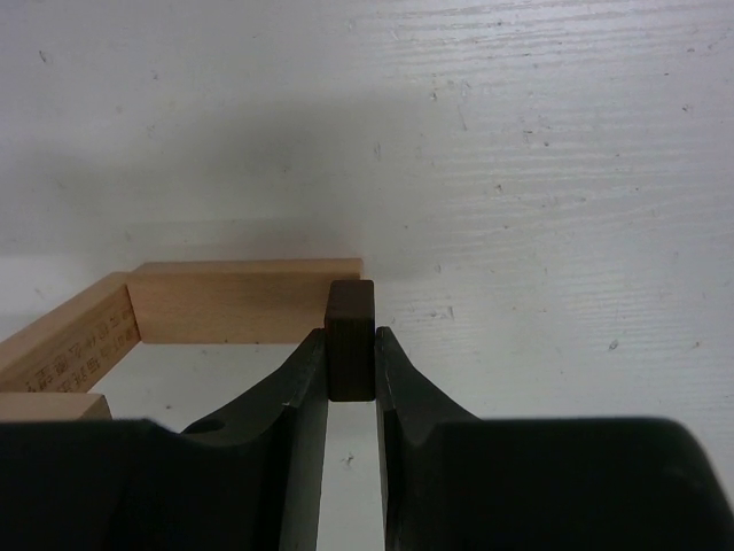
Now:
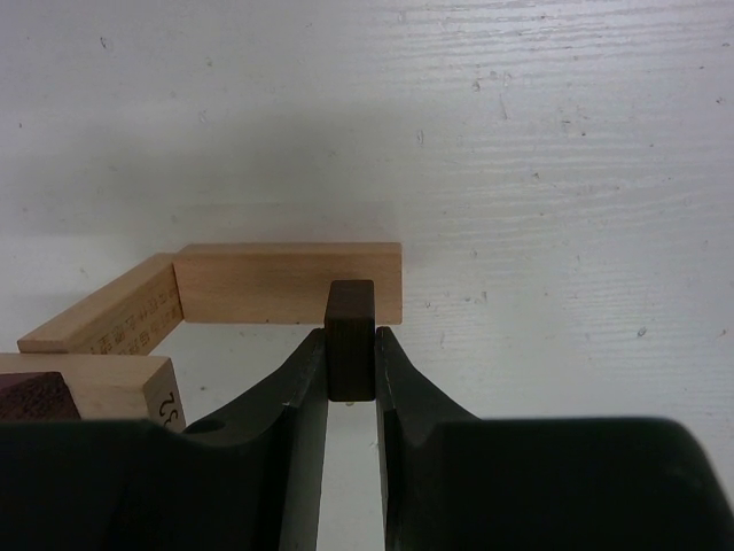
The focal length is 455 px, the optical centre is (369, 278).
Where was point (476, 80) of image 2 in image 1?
[433, 90]
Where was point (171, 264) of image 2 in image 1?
[124, 285]
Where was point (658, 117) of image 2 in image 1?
[624, 126]
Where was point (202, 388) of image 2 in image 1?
[167, 407]
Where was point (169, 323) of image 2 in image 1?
[123, 345]
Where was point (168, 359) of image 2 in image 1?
[101, 396]
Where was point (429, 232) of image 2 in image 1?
[391, 247]
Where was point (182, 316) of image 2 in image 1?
[139, 337]
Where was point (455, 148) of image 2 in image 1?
[414, 161]
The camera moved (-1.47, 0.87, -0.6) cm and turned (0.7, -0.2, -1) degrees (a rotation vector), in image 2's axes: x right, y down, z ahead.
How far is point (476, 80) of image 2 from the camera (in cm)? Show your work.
Match in image 1: (433, 90)
Lens distortion: small
With the camera's turn undone = (433, 90) rotated by (-0.7, 0.2, 1) degrees = (438, 98)
Shift in x = 438 - 476 = -38 px
Pixels from centre = 438 - 369 = 69 px
Depth = (focal length * move right - pixels from centre * move ahead) / shift = (455 * (-1.47) - 69 * (-0.6)) / (-38) = (-668.85 - (-41.4)) / (-38) = -627.45 / (-38) = 16.5 cm
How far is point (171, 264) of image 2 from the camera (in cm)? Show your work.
Match in image 1: (124, 285)
Lens distortion: small
With the camera's turn undone = (124, 285) rotated by (-0.7, 0.2, 1) degrees = (126, 286)
Shift in x = 126 - 171 = -45 px
Pixels from centre = 126 - 369 = -243 px
Depth = (focal length * move right - pixels from centre * move ahead) / shift = (455 * (-1.47) - (-243) * (-0.6)) / (-45) = (-668.85 - 145.8) / (-45) = -814.65 / (-45) = 18.1 cm
